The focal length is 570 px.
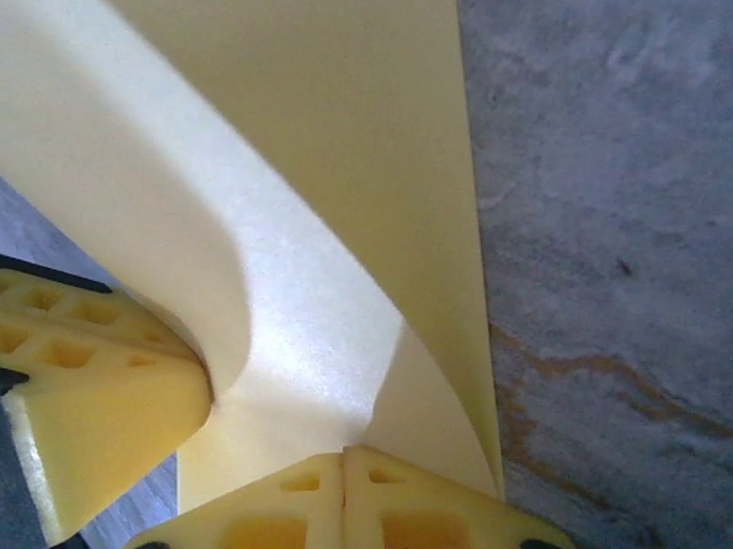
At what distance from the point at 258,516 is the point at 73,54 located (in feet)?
0.34

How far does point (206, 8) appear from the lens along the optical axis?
80 mm

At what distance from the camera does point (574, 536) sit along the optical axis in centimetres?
6.6

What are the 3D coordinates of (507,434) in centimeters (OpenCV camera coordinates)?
(1.7, 1.9, 6.8)

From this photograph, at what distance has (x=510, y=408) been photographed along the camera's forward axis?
0.217 ft

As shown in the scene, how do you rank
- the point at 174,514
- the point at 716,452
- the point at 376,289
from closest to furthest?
the point at 716,452, the point at 376,289, the point at 174,514

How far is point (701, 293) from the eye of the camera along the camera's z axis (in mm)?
47

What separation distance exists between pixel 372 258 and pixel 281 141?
0.02 metres

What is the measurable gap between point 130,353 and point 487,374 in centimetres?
8.1

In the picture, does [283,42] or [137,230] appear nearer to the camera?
[283,42]

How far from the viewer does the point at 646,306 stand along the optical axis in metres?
0.05

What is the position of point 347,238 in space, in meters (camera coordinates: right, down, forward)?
(-0.003, -0.005, 0.075)

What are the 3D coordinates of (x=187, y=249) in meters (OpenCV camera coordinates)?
(-0.035, -0.005, 0.110)

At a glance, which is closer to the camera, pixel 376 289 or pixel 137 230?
pixel 376 289

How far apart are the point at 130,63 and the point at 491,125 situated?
76 mm

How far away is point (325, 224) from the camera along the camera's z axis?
77 mm

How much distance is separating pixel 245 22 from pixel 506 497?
0.07 m

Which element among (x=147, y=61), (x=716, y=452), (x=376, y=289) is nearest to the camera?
(x=716, y=452)

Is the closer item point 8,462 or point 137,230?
point 8,462

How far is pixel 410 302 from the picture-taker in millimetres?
71

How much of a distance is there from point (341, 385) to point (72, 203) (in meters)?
0.10

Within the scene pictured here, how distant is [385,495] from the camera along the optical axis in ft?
0.25

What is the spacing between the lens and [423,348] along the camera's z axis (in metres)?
0.07
